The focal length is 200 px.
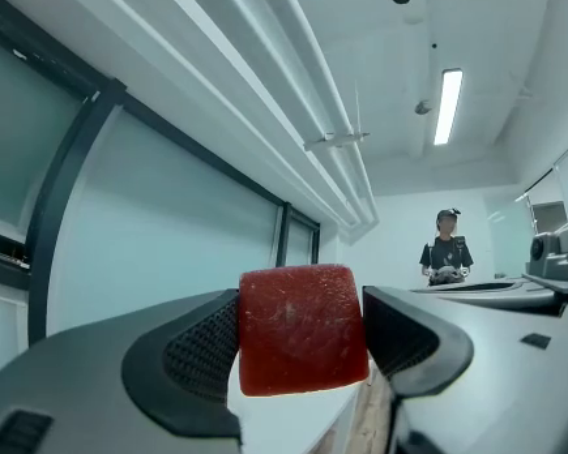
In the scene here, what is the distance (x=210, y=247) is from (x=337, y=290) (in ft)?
4.253

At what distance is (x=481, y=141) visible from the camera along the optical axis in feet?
7.479

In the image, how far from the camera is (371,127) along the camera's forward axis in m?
2.591

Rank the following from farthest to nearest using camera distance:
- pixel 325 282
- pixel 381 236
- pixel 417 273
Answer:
pixel 381 236 > pixel 417 273 > pixel 325 282

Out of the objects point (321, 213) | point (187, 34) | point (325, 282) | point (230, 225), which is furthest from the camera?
point (321, 213)

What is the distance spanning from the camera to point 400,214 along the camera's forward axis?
3026mm

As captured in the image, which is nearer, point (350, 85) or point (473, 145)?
point (350, 85)

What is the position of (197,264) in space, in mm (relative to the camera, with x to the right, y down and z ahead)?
(-539, 240, 1207)

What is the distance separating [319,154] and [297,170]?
28.8 cm

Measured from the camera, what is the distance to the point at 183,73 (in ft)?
2.209

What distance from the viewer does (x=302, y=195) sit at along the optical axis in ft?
5.657

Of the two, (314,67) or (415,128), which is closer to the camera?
(314,67)

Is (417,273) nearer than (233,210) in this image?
No

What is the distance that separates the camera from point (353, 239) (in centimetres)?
334.4

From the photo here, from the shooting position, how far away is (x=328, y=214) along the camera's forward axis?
227.6cm

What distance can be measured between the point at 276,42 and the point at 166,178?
2.940 ft

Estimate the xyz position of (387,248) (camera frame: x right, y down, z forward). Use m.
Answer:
(1.684, 0.391, 3.008)

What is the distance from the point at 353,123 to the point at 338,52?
117.4 centimetres

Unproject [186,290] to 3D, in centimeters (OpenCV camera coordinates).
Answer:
(-58.7, 38.9, 113.3)

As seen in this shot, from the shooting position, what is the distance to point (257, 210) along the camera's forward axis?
1.706m

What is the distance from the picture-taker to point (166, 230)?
40.32 inches

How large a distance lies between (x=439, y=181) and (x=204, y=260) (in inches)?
145.47

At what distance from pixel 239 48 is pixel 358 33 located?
1574 millimetres
